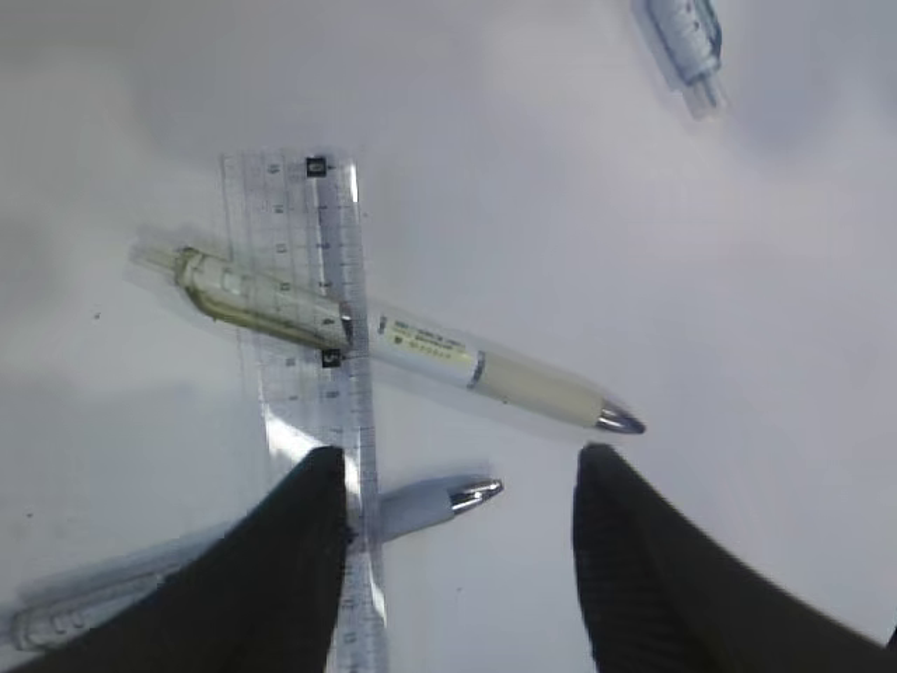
Give the depth of the ruler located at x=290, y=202 relative to the camera.
roughly 188 mm

From the end effector's own viewpoint, up or down to point at the ruler?
up

Where's the ruler relative to the claw, left or right?
left

